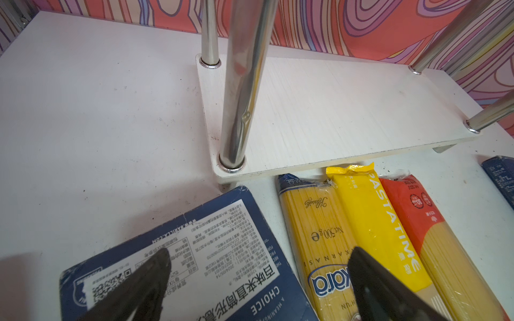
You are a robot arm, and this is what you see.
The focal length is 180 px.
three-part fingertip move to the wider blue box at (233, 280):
left by 1.9 cm, down by 4.9 cm and forward by 1.9 cm
